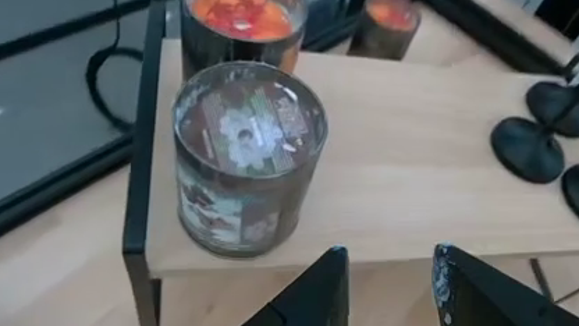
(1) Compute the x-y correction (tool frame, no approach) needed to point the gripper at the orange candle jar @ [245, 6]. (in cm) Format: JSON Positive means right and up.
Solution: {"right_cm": -7.7, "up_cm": 6.4}
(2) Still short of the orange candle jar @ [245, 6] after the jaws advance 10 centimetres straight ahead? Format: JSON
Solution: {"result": true}
